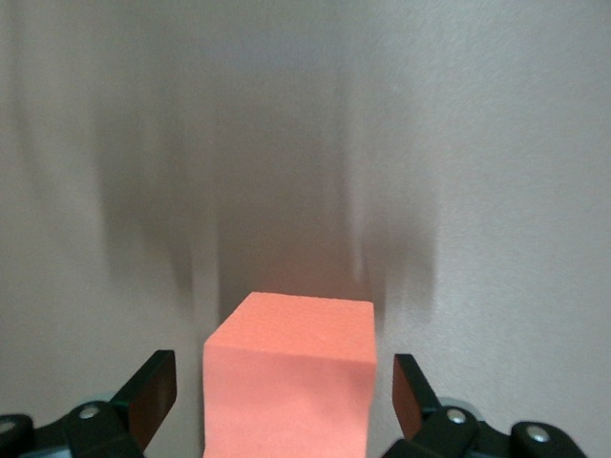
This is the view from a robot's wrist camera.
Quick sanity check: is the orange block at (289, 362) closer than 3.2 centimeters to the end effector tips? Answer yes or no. No.
